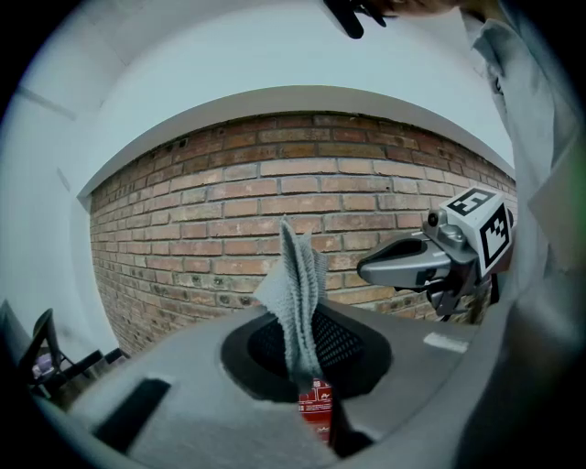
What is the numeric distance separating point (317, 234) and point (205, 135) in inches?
21.47

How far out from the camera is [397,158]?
0.386m

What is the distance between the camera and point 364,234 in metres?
0.396

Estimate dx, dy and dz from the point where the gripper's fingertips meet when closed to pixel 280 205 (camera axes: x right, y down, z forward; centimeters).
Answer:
(-5.2, -13.3, 29.0)

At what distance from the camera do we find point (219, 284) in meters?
0.409

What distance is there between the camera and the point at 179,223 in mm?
409

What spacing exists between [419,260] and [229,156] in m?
0.537

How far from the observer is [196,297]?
1.351 feet

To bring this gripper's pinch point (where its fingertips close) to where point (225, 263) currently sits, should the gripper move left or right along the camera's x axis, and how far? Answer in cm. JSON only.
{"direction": "left", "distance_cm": 22.9}

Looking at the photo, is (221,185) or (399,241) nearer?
(399,241)

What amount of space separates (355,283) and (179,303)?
0.653 m

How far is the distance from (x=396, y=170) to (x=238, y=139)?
54.6cm

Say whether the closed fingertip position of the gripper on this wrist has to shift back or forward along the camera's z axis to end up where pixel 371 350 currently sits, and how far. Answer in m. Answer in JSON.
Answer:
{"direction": "back", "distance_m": 0.070}

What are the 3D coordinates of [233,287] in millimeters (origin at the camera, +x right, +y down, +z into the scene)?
(-202, 176, 408)

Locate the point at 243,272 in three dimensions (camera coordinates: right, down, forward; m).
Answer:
(-0.163, 0.124, 0.406)

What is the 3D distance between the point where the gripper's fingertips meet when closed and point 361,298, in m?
0.388

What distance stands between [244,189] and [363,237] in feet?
1.293

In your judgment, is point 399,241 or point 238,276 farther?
point 238,276

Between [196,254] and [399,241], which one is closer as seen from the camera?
[399,241]

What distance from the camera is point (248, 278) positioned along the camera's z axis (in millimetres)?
408

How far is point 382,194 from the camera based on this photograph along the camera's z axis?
39.2cm

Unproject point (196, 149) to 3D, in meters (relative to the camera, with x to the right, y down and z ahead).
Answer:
(-0.367, -0.309, 0.402)

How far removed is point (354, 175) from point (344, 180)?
0.040 metres

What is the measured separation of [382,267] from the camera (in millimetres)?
141

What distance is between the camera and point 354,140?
0.389m
